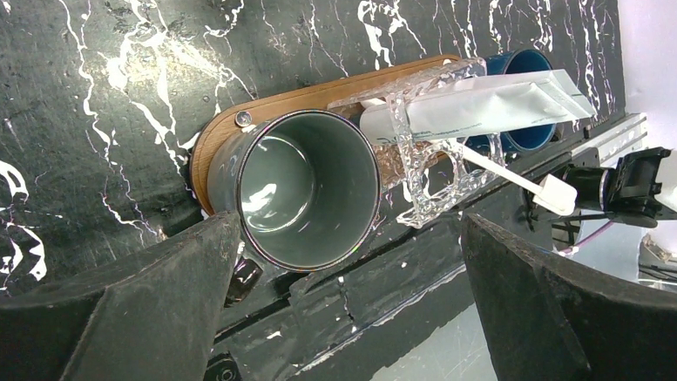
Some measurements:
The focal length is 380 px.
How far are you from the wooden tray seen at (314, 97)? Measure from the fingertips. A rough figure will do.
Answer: 18 cm
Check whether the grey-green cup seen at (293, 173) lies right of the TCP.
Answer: no
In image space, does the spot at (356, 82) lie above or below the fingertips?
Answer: above
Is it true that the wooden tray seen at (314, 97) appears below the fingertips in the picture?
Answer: no
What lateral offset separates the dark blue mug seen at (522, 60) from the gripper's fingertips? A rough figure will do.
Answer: right 15 cm
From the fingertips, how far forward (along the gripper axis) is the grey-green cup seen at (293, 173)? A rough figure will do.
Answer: 10 cm
